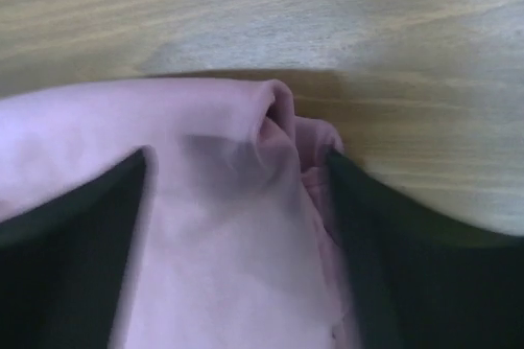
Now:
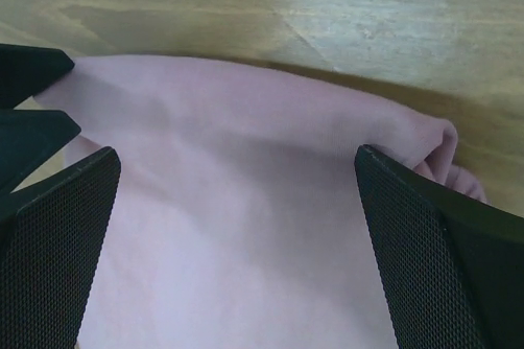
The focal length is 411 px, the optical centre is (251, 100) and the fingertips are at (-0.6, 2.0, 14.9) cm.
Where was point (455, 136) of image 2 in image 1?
[288, 91]
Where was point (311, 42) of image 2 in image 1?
[179, 46]
